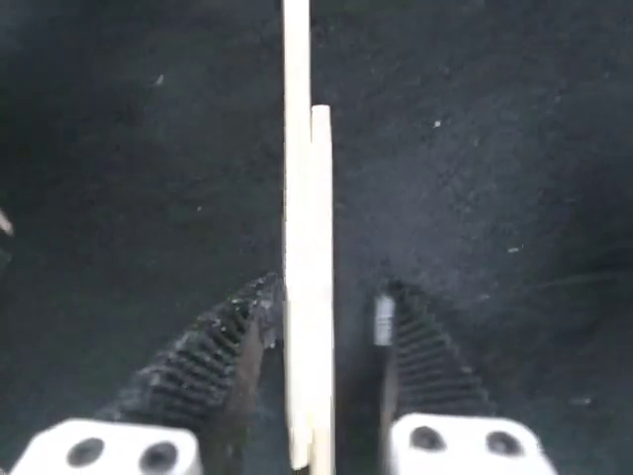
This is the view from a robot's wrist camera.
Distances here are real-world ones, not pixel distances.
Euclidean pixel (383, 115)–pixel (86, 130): 0.073 m.
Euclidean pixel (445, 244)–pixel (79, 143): 0.096 m.
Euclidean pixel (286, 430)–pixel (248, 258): 0.051 m.
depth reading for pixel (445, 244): 0.115 m.
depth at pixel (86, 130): 0.112 m.
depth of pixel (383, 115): 0.108 m.
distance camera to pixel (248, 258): 0.117 m.
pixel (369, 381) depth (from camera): 0.123 m.
